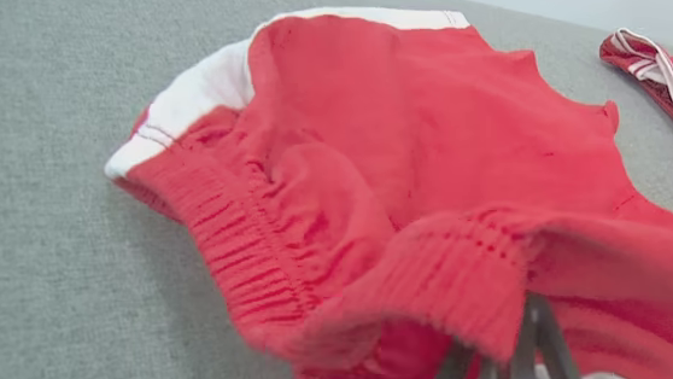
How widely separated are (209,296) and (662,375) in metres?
0.141

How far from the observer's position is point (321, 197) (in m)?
0.178

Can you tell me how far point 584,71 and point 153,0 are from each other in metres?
0.289

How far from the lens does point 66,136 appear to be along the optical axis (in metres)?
0.239

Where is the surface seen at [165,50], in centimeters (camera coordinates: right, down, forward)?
(-7.1, -6.0, 29.7)

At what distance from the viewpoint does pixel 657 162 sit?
0.351 m

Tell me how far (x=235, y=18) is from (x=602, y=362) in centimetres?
26.9

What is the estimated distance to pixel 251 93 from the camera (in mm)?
234

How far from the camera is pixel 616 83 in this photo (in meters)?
0.429

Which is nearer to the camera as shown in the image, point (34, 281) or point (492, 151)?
point (34, 281)

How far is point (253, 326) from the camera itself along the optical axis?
0.152 m

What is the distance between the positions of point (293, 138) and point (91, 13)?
14.5cm

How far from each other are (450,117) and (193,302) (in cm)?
15.0

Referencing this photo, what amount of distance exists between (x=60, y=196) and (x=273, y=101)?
2.93 inches

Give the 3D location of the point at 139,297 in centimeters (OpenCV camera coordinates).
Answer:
(-5.8, 3.4, 19.4)

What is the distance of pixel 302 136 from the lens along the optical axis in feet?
0.697

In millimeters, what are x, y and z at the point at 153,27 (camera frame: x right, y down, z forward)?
(-79, -72, 309)

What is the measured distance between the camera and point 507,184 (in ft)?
0.864

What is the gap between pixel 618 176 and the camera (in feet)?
0.957
